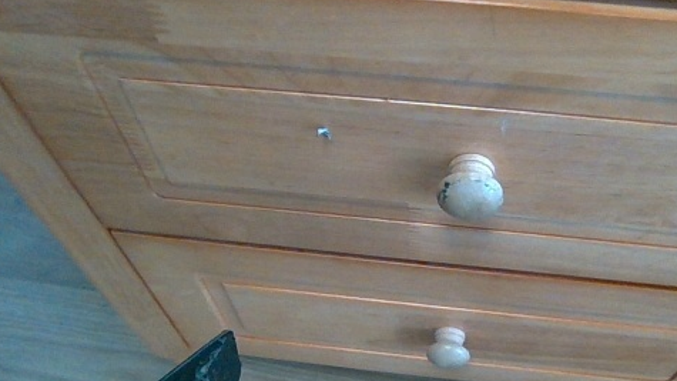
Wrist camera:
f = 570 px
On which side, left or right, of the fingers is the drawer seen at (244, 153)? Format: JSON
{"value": "left"}
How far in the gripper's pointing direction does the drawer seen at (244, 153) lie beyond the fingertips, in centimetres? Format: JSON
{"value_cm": 13.8}
